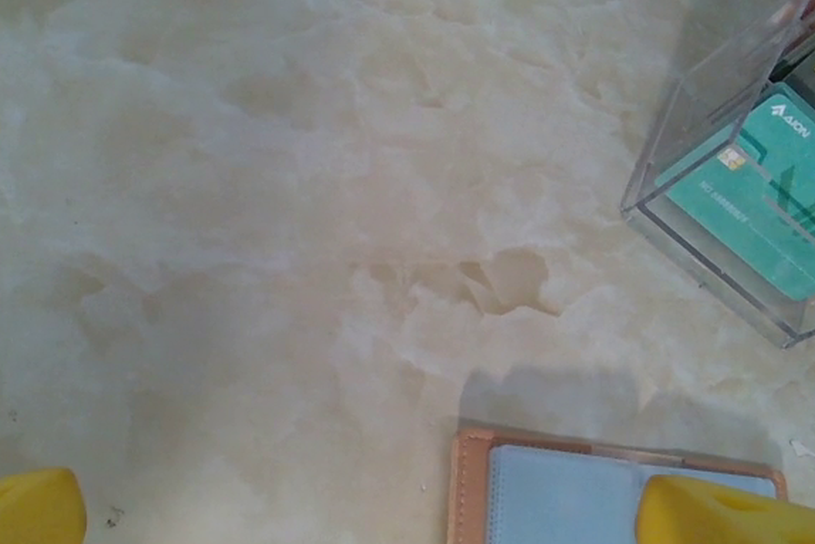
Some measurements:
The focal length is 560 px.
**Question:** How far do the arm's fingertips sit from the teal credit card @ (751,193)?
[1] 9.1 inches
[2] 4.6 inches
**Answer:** 1

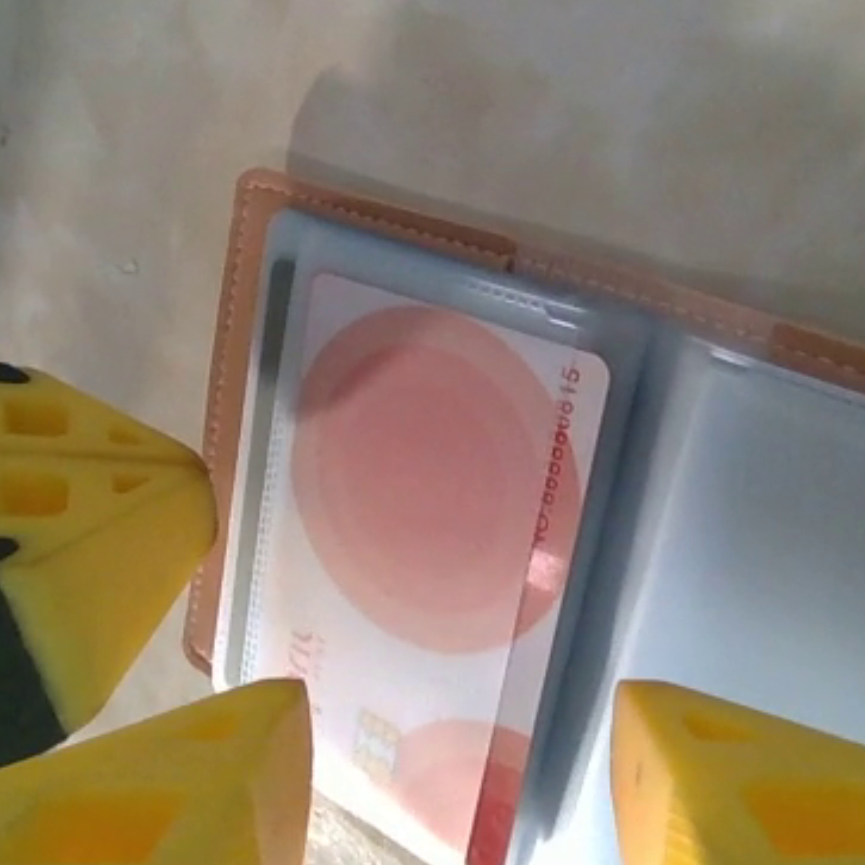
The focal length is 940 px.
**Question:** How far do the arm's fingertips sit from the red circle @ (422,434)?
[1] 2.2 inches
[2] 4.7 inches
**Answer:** 1

